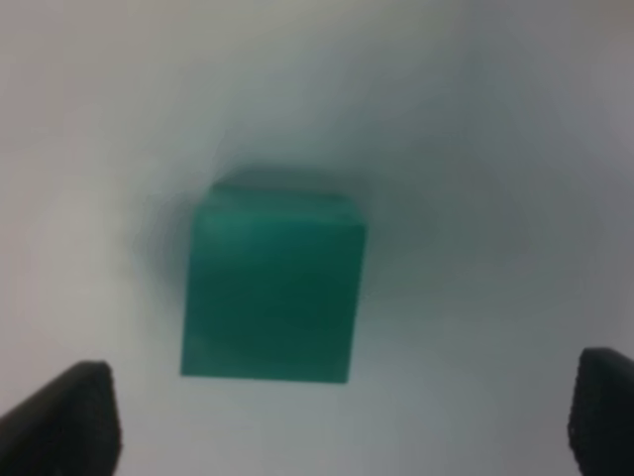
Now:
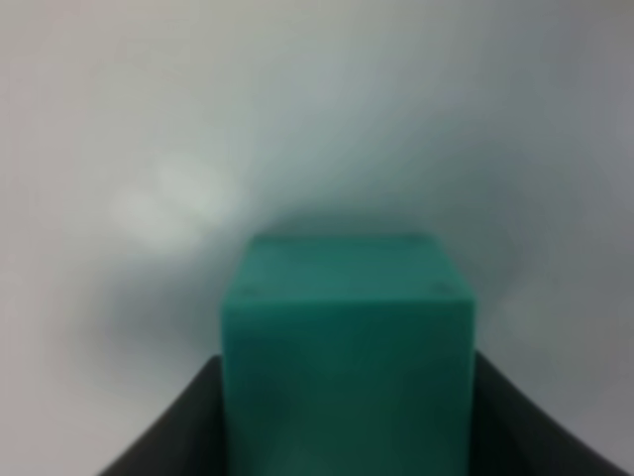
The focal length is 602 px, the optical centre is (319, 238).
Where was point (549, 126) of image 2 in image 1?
[459, 101]
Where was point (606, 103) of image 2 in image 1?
[499, 83]
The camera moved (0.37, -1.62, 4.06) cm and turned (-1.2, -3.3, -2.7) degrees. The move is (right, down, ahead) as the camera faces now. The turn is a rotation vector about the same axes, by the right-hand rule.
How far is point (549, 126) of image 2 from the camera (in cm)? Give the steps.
Match in image 1: (459, 101)
Lens distortion: small
Without the rotation = (459, 101) rotated by (1.2, 3.3, 2.7) degrees = (504, 93)
Disparity in x = 504 − 549 = -45 px
Pixels from centre = 504 − 319 = 185 px
Depth = (focal length × move right − pixels from centre × move ahead) / disparity = (602 × 0.37 − 185 × 4.06) / (-45) = (222.74 − 751.1) / (-45) = -528.36 / (-45) = 11.7 cm
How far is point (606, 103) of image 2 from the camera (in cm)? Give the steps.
Match in image 1: (499, 83)
Lens distortion: small
Without the rotation = (499, 83) rotated by (1.2, 3.3, 2.7) degrees = (546, 76)
Disparity in x = 546 − 606 = -60 px
Pixels from centre = 546 − 319 = 227 px
Depth = (focal length × move right − pixels from centre × move ahead) / disparity = (602 × 0.37 − 227 × 4.06) / (-60) = (222.74 − 921.62) / (-60) = -698.88 / (-60) = 11.6 cm
